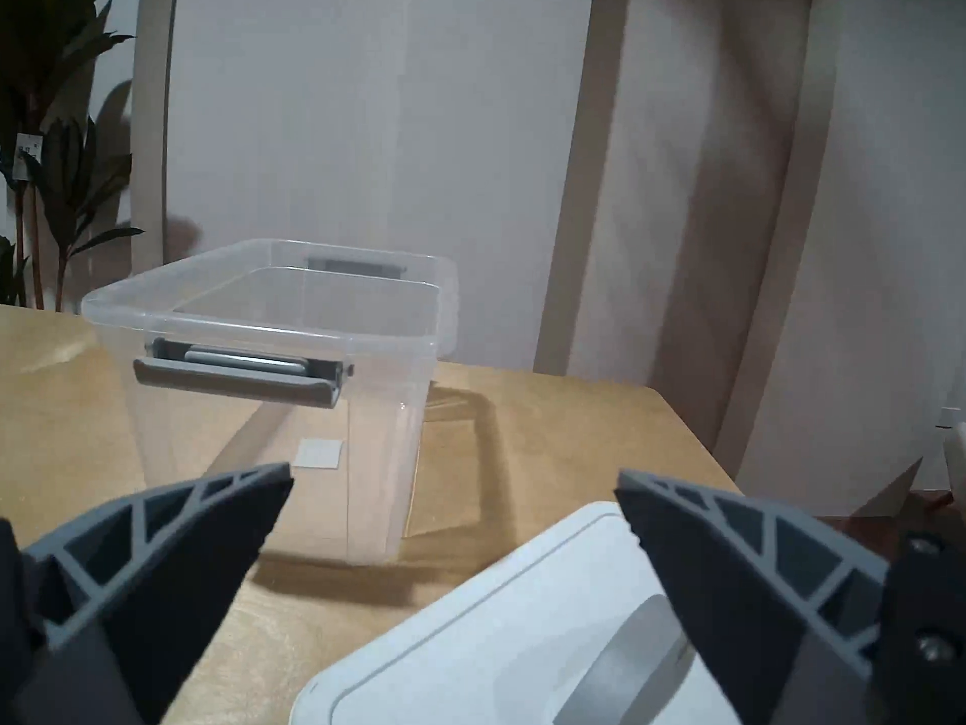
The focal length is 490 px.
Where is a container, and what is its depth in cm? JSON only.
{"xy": [295, 353], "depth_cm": 23.0}
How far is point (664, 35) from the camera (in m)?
1.483
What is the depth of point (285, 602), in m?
0.275
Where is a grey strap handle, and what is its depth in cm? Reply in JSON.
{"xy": [646, 647], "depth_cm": 20.5}
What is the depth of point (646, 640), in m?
0.208
